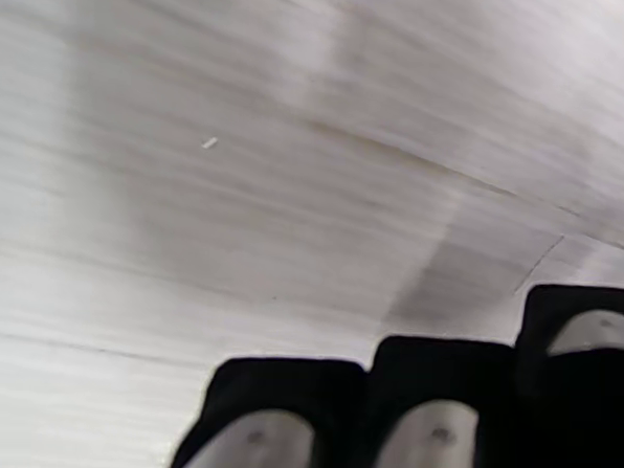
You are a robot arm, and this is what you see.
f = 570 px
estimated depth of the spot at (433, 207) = 0.132 meters
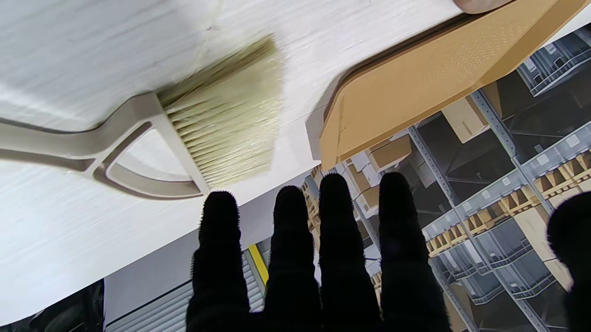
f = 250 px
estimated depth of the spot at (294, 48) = 0.175 meters
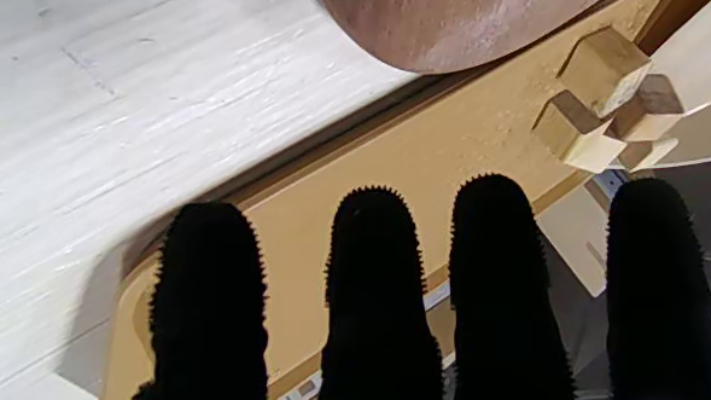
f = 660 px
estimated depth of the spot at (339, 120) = 0.226 meters
